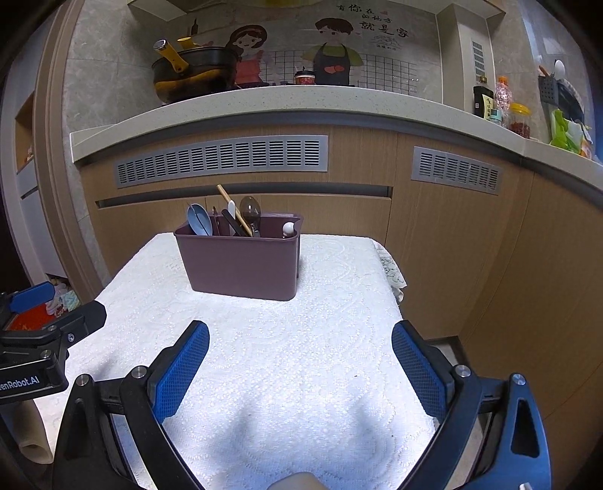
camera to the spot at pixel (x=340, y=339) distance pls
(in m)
0.281 metres
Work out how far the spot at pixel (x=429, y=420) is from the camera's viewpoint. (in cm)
17.0 centimetres
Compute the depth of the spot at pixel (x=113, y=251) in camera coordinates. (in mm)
619 millimetres
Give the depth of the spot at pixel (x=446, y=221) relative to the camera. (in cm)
50.5 centimetres
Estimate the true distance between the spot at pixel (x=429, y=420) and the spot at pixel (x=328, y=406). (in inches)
4.5 inches
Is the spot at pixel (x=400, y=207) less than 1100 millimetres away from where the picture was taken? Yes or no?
yes
